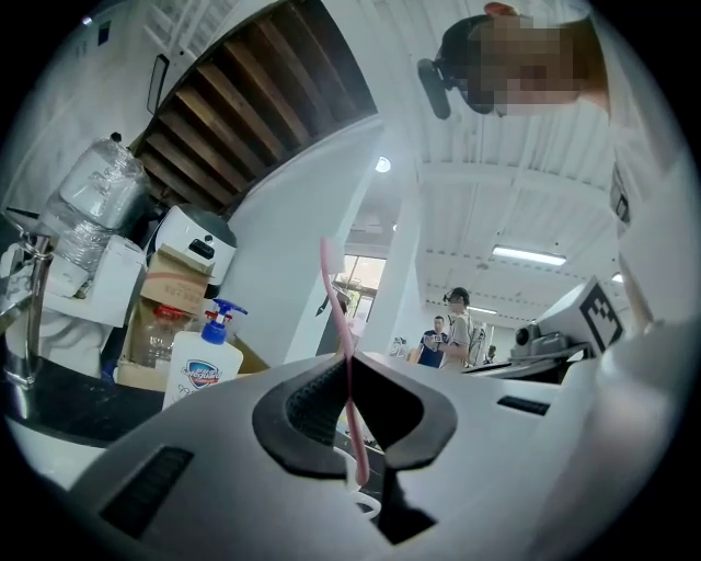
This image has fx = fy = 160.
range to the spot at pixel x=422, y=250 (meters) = 3.0
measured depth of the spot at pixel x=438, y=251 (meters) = 3.0
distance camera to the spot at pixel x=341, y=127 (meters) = 1.2
